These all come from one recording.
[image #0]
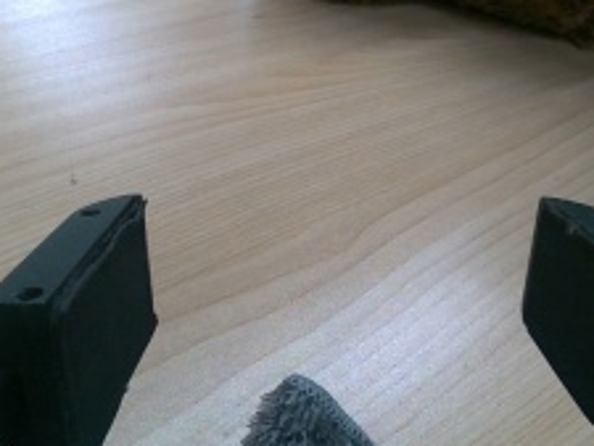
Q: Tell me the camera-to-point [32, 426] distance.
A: 7.6 centimetres.
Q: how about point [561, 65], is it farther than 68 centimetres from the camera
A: No.
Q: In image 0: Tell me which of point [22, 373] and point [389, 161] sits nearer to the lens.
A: Point [22, 373].
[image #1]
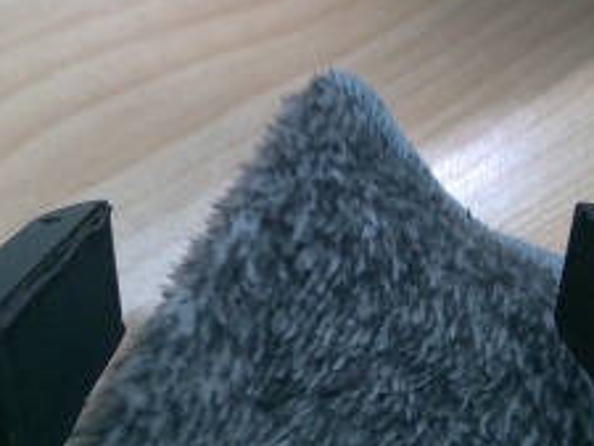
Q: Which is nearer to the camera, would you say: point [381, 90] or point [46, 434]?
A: Point [46, 434].
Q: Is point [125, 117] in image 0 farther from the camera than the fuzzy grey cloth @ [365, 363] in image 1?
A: Yes.
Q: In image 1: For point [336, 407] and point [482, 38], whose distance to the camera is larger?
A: Point [482, 38].
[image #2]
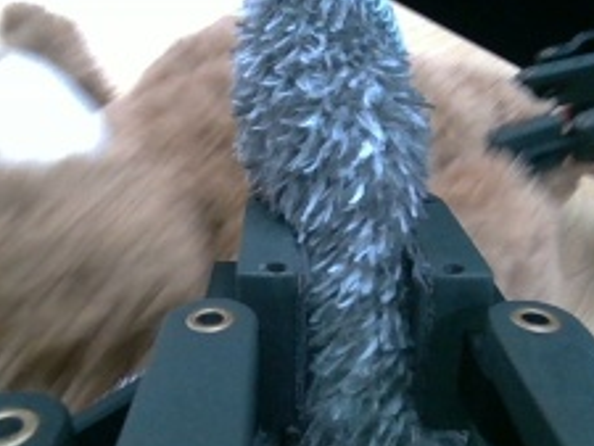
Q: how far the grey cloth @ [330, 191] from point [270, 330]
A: 2.5 centimetres.
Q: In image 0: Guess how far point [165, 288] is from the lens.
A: 21.0 centimetres.
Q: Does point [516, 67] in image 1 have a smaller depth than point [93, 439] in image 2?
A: No.
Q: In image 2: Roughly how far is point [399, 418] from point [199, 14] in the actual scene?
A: 41.9 centimetres.
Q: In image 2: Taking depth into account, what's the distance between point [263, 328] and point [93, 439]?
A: 2.6 centimetres.
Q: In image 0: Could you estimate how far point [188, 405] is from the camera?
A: 18.1 centimetres.
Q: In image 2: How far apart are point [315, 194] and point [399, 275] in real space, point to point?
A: 1.9 centimetres.
